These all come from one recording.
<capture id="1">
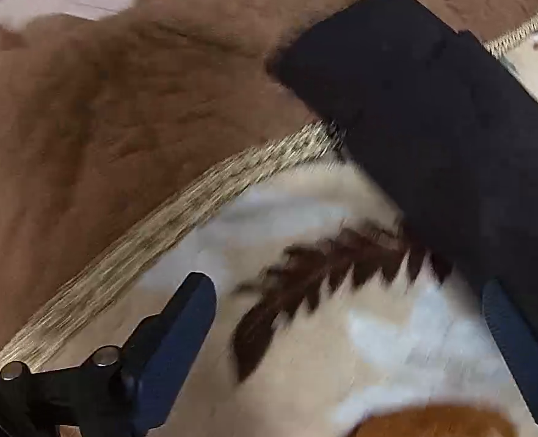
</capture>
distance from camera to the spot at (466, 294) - 17.8 centimeters.
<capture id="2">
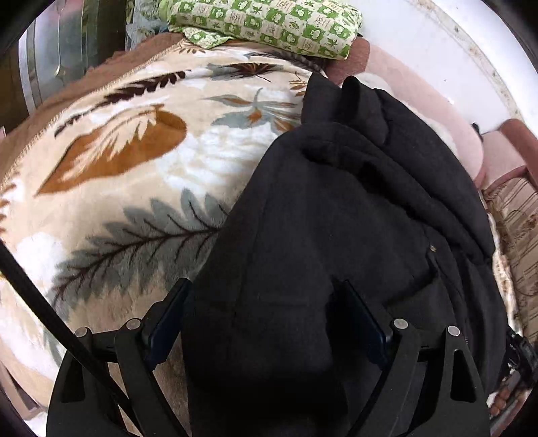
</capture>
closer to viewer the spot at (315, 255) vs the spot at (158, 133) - The spot at (315, 255).
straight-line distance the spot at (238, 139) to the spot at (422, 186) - 21.4 centimeters.
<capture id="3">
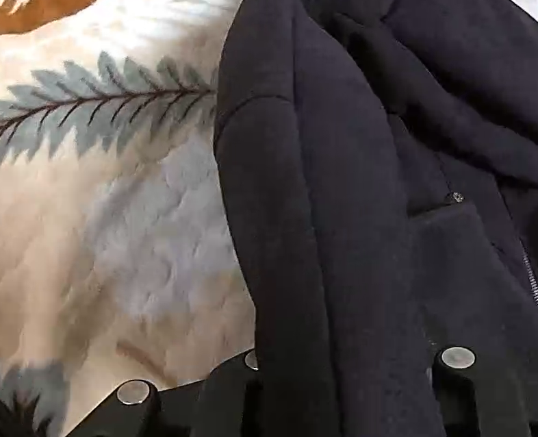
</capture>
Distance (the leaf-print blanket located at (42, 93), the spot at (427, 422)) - 24.6 centimeters.
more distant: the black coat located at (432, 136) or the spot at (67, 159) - The black coat located at (432, 136).
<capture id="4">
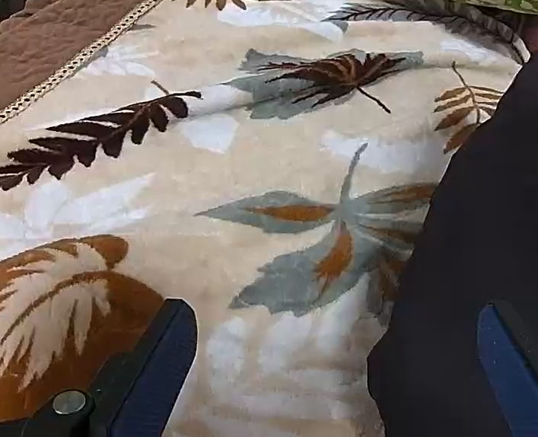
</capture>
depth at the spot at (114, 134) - 31.0 centimeters.
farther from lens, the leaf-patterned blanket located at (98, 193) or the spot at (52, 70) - The spot at (52, 70).
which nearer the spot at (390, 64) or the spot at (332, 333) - The spot at (332, 333).
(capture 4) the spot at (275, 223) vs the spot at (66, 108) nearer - The spot at (275, 223).
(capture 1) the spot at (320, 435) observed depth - 13.0 centimeters.
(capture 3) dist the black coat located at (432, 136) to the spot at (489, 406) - 23.4 centimeters.
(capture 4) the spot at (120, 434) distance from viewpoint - 7.1 centimeters.
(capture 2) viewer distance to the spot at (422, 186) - 18.7 centimeters.
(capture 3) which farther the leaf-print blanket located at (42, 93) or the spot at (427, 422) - The leaf-print blanket located at (42, 93).
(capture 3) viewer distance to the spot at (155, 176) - 22.8 centimeters.
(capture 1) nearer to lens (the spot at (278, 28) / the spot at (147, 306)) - The spot at (147, 306).
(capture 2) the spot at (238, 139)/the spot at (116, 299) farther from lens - The spot at (238, 139).
